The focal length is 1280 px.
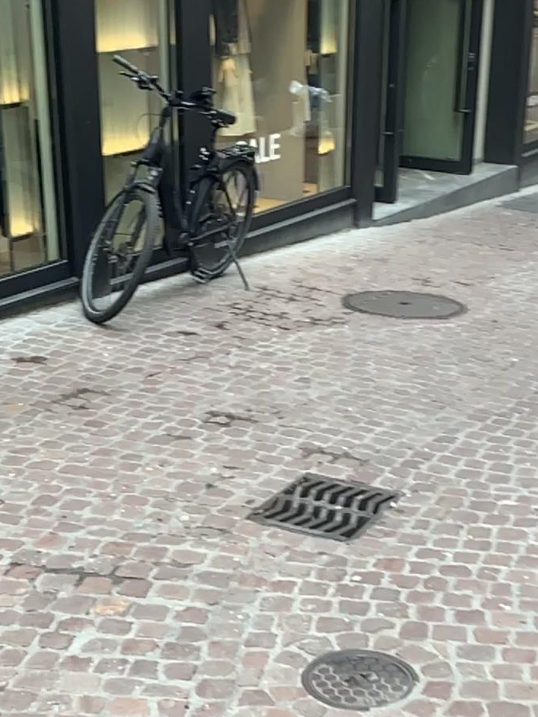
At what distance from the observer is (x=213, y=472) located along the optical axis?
4623 millimetres

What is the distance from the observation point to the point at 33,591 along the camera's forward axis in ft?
11.9

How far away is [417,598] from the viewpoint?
3.63 meters

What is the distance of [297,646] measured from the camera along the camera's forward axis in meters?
3.34

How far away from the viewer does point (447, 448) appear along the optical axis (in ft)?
16.1
